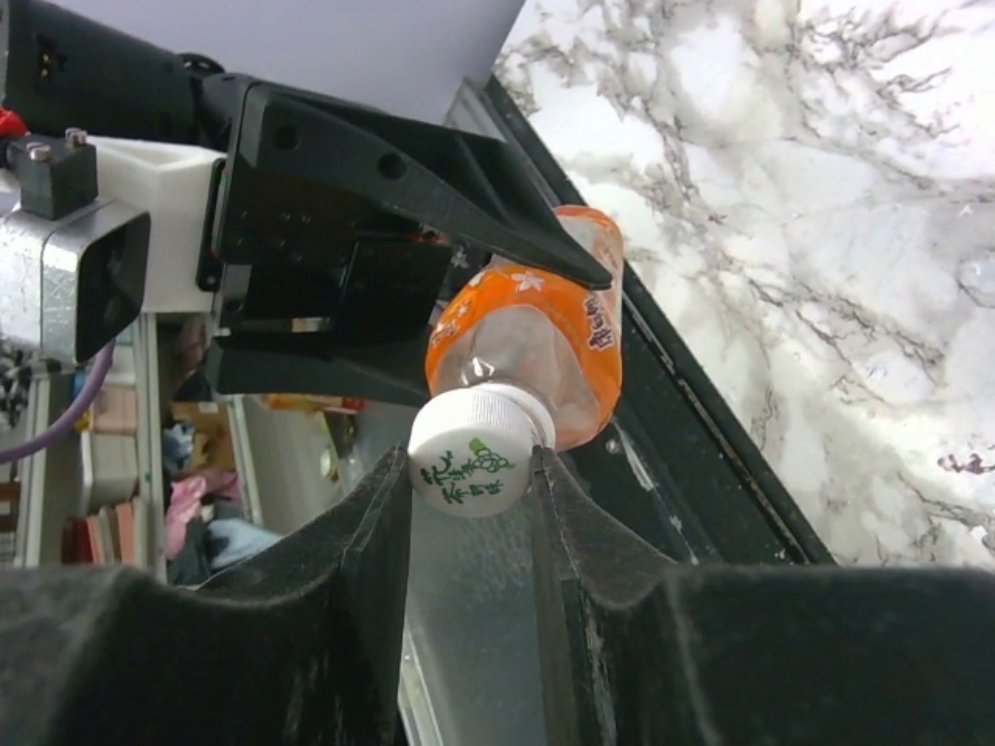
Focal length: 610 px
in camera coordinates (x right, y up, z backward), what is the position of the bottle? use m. (0.006, 0.005, -0.173)
